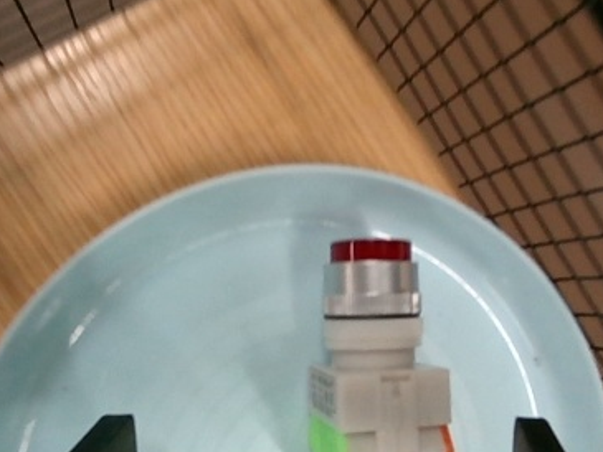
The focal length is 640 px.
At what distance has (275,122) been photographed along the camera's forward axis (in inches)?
7.95

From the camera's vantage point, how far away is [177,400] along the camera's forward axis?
0.185 metres

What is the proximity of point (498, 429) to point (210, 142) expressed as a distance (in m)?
0.130

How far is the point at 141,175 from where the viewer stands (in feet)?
0.632

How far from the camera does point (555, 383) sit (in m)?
0.200

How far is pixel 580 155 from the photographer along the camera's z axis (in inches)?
6.01

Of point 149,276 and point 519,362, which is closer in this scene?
point 149,276

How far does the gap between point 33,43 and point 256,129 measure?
66 mm

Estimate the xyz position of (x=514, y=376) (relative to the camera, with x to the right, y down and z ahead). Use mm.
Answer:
(69, 49, 204)

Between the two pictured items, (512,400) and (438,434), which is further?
(512,400)

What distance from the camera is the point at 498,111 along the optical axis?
0.562ft

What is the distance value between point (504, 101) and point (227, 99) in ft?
0.275

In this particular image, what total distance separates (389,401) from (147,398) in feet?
0.221

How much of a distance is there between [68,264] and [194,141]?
0.175 ft

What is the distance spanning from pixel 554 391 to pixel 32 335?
0.507ft

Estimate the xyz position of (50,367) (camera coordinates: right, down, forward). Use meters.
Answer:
(-0.064, 0.036, 0.173)

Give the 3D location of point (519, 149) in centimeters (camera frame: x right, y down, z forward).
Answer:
(6.1, -2.1, 17.3)

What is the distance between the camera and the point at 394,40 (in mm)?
198

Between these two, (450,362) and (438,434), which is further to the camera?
(450,362)

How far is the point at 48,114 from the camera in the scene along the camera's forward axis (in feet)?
0.620

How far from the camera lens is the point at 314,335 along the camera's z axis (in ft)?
0.644
